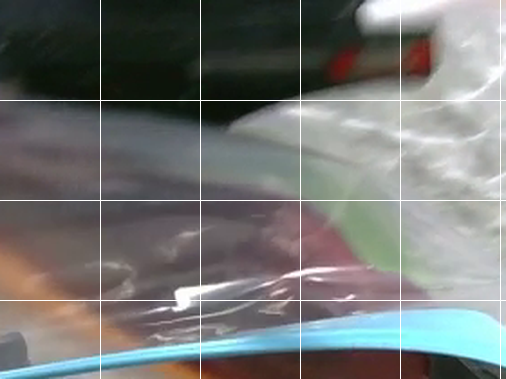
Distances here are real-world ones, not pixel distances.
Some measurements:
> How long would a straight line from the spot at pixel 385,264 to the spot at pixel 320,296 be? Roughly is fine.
33 millimetres
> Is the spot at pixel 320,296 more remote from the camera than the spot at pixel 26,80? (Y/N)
Y
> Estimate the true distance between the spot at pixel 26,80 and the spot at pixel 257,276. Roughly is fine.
118 millimetres
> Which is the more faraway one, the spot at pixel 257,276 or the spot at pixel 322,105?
The spot at pixel 322,105
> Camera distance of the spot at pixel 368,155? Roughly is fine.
289 millimetres
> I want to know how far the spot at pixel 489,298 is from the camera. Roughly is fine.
279 millimetres
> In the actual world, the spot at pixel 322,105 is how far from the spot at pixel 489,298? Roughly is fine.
102 millimetres
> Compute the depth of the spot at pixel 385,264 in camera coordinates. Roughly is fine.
270 millimetres
